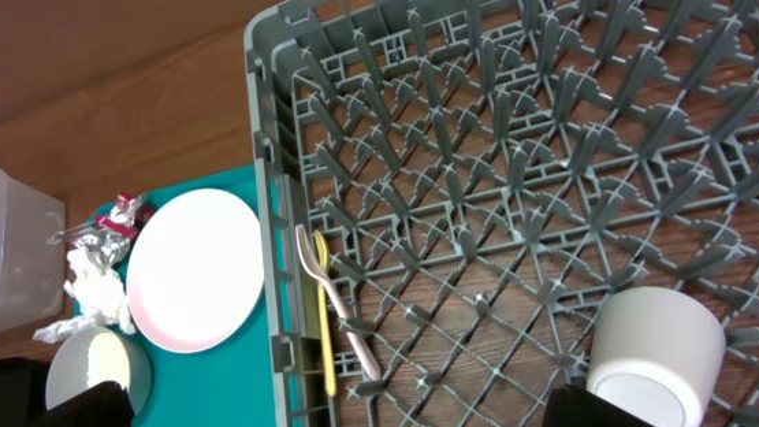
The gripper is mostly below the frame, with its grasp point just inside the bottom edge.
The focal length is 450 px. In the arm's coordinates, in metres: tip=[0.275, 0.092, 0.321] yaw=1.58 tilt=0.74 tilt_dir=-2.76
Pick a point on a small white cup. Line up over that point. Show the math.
Small white cup: at (658, 340)
Spot straight below the gripper: (454, 371)
Error right in the image ≈ 0.128 m
Error up in the image ≈ 0.022 m
Image right, in the arm's axes = (cos(yaw), sin(yaw)) = (cos(1.58), sin(1.58)) = (-0.009, 1.000)
Image up, in the arm's axes = (-sin(yaw), cos(yaw)) = (-1.000, -0.009)
Move = error right * image right + error up * image up = 0.128 * (-0.009, 1.000) + 0.022 * (-1.000, -0.009) = (-0.023, 0.128) m
New position = tip + move = (0.275, 0.092) + (-0.023, 0.128) = (0.252, 0.220) m
Distance to move = sqrt((-0.023)^2 + 0.128^2) = 0.130 m
Lined up to begin with (within 0.02 m)? 0.130 >= 0.02, so no
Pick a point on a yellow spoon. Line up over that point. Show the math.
Yellow spoon: at (317, 234)
Spot straight below the gripper: (454, 371)
Error right in the image ≈ -0.124 m
Error up in the image ≈ 0.129 m
Image right, in the arm's axes = (cos(yaw), sin(yaw)) = (cos(1.58), sin(1.58)) = (-0.009, 1.000)
Image up, in the arm's axes = (-sin(yaw), cos(yaw)) = (-1.000, -0.009)
Move = error right * image right + error up * image up = -0.124 * (-0.009, 1.000) + 0.129 * (-1.000, -0.009) = (-0.128, -0.125) m
New position = tip + move = (0.275, 0.092) + (-0.128, -0.125) = (0.147, -0.033) m
Distance to move = sqrt((-0.128)^2 + (-0.125)^2) = 0.179 m
Lined up to begin with (within 0.02 m)? 0.179 >= 0.02, so no
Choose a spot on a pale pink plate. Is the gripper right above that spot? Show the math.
Pale pink plate: at (196, 274)
Spot straight below the gripper: (454, 371)
Error right in the image ≈ -0.284 m
Error up in the image ≈ 0.103 m
Image right, in the arm's axes = (cos(yaw), sin(yaw)) = (cos(1.58), sin(1.58)) = (-0.009, 1.000)
Image up, in the arm's axes = (-sin(yaw), cos(yaw)) = (-1.000, -0.009)
Move = error right * image right + error up * image up = -0.284 * (-0.009, 1.000) + 0.103 * (-1.000, -0.009) = (-0.100, -0.285) m
New position = tip + move = (0.275, 0.092) + (-0.100, -0.285) = (0.175, -0.193) m
Distance to move = sqrt((-0.100)^2 + (-0.285)^2) = 0.302 m
Lined up (within 0.02 m)? 0.302 >= 0.02, so no
